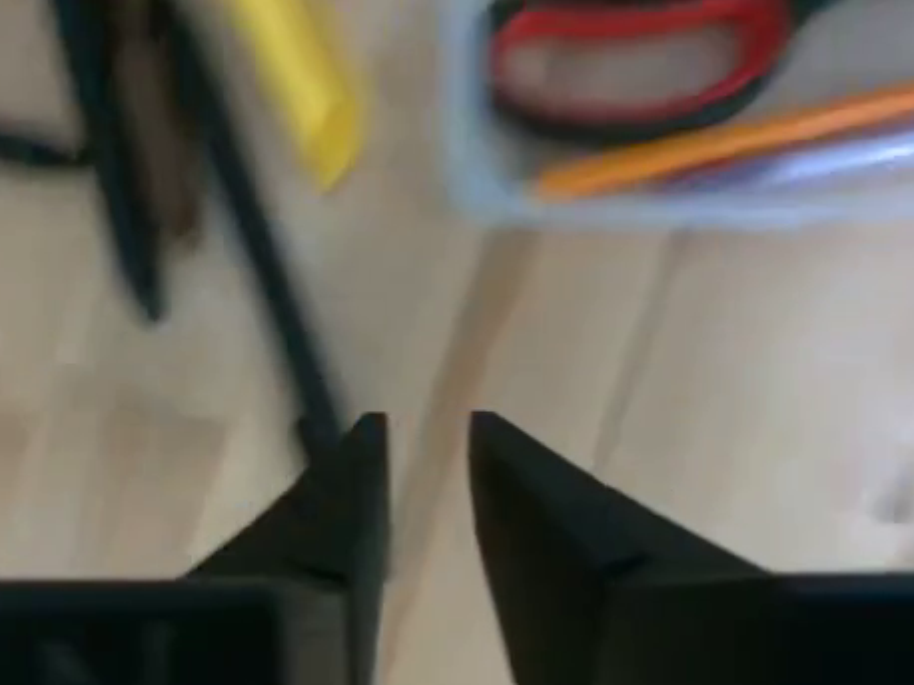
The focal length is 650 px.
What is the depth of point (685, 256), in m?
0.159
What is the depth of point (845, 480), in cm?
16.7
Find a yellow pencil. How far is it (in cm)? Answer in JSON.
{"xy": [294, 70], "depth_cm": 14.4}
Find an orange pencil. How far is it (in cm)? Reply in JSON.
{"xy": [783, 128], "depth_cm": 15.2}
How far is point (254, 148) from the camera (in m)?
0.150
